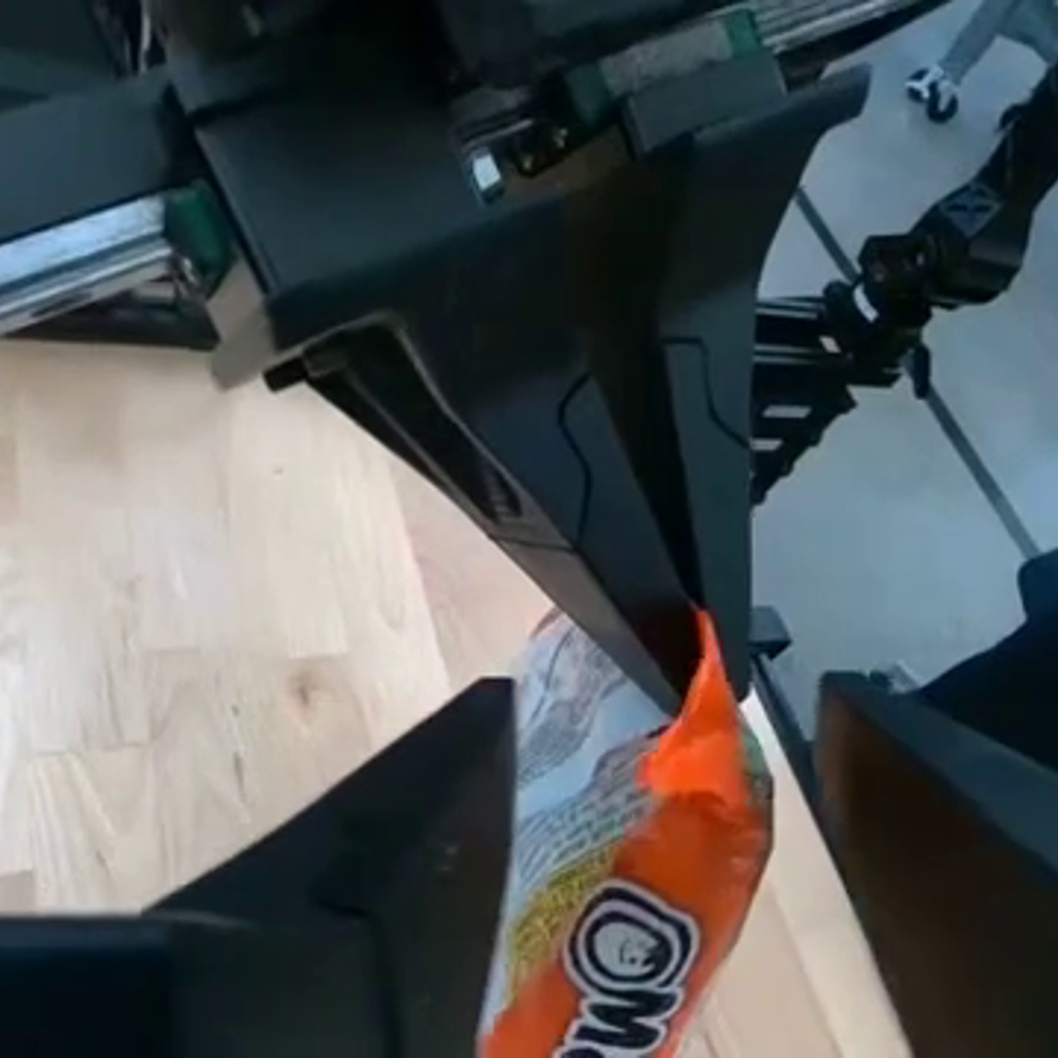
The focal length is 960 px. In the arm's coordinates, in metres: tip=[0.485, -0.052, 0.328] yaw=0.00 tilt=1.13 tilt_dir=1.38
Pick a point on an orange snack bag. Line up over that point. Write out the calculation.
Orange snack bag: at (639, 915)
Spot straight below the gripper: (659, 704)
Error right in the picture: about 0.004 m
Error up in the picture: about -0.018 m
Picture right, in the arm's axes = (cos(yaw), sin(yaw)) = (cos(0.00), sin(0.00)) = (1.000, 0.000)
Picture up, in the arm's axes = (-sin(yaw), cos(yaw)) = (0.000, 1.000)
Move = error right * picture right + error up * picture up = 0.004 * (1.000, 0.000) + (-0.018) * (0.000, 1.000) = (0.004, -0.018) m
New position = tip + move = (0.485, -0.052) + (0.004, -0.018) = (0.489, -0.070) m
Length of the move = sqrt(0.004^2 + (-0.018)^2) = 0.018 m
Lined up before the move (within 0.02 m)? 0.018 < 0.02, so yes
